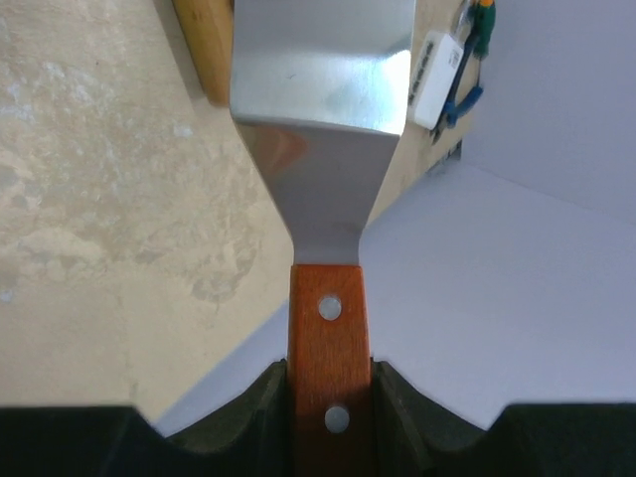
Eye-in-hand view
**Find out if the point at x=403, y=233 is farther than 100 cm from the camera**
no

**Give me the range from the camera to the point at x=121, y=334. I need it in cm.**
35.0 cm

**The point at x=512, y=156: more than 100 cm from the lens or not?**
no

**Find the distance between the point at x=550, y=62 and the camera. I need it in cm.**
57.4 cm

